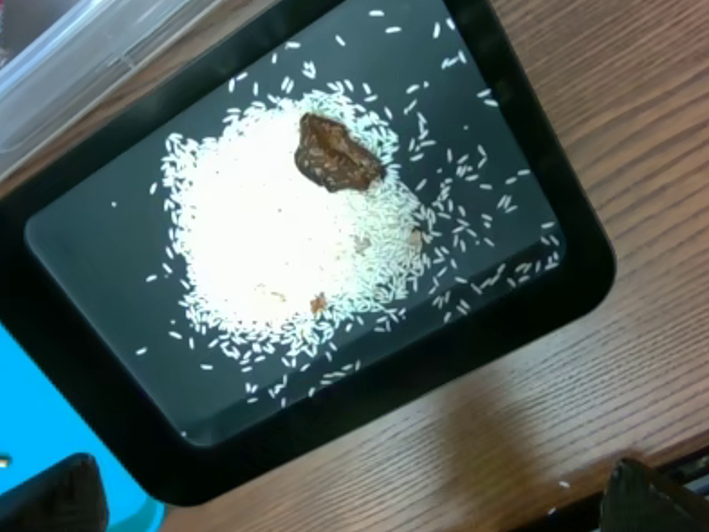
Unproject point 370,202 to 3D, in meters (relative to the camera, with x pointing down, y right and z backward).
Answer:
(-0.032, 0.008, -0.297)

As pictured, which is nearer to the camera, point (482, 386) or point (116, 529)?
point (482, 386)

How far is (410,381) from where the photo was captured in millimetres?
309

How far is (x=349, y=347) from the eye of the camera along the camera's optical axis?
0.325 meters

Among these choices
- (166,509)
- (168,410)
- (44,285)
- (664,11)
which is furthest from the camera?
(166,509)

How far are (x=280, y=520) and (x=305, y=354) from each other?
12.3cm

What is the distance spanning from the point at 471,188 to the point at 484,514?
0.205 m

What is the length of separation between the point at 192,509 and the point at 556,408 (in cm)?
23.5

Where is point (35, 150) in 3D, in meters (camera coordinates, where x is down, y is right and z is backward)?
(-0.059, -0.162, -0.296)

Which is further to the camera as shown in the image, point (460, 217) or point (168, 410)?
point (168, 410)

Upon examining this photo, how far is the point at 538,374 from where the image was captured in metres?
0.327

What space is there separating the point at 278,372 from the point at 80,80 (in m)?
0.181

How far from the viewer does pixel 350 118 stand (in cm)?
28.4

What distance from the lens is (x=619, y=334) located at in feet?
1.039

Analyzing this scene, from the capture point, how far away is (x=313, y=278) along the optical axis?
1.022ft

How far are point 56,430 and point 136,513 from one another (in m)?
0.073

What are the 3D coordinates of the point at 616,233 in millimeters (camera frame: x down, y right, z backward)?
(-16, 133, -299)

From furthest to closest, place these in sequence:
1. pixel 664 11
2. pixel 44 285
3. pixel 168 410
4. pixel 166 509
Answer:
pixel 166 509 → pixel 168 410 → pixel 44 285 → pixel 664 11

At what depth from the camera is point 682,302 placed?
309 millimetres

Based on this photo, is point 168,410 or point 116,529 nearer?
point 168,410

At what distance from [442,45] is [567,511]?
26.8 centimetres

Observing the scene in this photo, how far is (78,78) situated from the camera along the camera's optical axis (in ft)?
0.898

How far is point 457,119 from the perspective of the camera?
283mm
